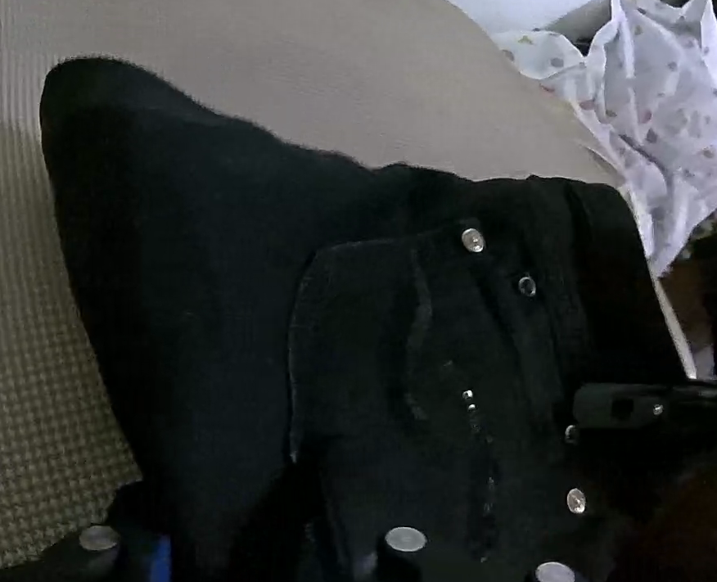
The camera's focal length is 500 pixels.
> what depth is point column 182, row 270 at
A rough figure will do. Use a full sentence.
The camera sees point column 182, row 270 at a depth of 11 centimeters.
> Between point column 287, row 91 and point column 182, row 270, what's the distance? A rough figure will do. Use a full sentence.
Between point column 287, row 91 and point column 182, row 270, the distance is 16 centimeters.
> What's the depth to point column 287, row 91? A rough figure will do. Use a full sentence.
The z-distance from the camera to point column 287, row 91 is 24 centimeters.
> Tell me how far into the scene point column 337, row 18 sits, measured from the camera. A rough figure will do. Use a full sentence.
The estimated depth of point column 337, row 18 from the camera is 34 centimeters.
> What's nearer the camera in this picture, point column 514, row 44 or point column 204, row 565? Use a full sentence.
Between point column 514, row 44 and point column 204, row 565, the lens is nearest to point column 204, row 565.
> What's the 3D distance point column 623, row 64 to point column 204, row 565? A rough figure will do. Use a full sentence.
The segment joining point column 623, row 64 and point column 204, row 565 has a length of 113 centimeters.
